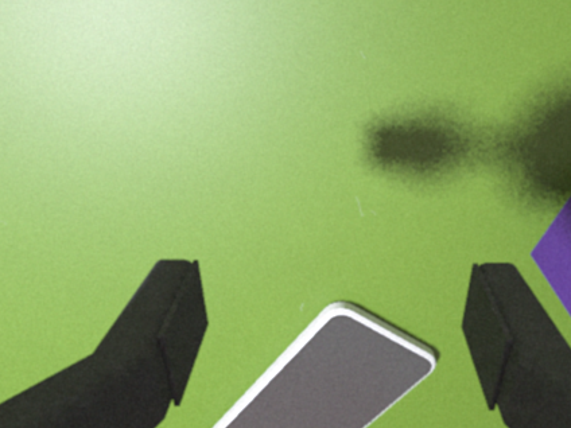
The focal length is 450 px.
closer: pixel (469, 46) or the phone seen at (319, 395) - pixel (469, 46)
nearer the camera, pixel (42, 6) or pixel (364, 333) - pixel (42, 6)
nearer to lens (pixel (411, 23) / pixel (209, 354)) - pixel (411, 23)
